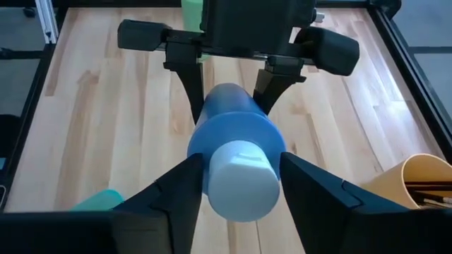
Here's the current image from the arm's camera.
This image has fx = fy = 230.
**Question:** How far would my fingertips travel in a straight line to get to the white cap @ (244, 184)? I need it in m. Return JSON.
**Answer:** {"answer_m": 0.024}

